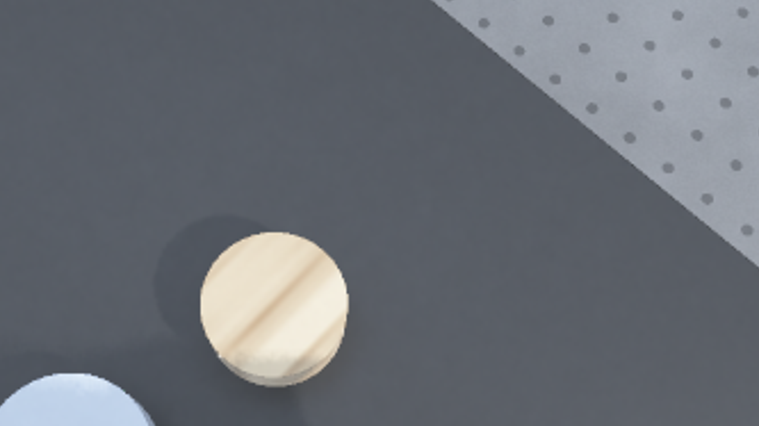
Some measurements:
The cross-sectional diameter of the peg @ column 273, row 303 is 2.4 cm.
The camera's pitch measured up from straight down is 18 degrees.
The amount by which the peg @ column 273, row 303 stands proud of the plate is 1.1 cm.
